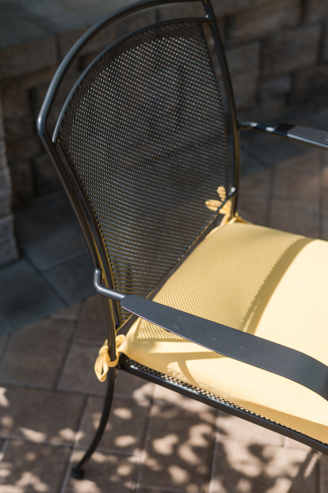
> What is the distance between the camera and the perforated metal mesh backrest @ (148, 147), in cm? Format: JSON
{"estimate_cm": 132.5}
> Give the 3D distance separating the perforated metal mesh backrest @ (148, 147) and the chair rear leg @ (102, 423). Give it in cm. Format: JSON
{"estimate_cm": 54.5}
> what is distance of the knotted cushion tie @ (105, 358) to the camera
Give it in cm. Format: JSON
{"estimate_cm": 130.5}
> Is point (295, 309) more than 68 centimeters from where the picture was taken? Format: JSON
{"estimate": true}
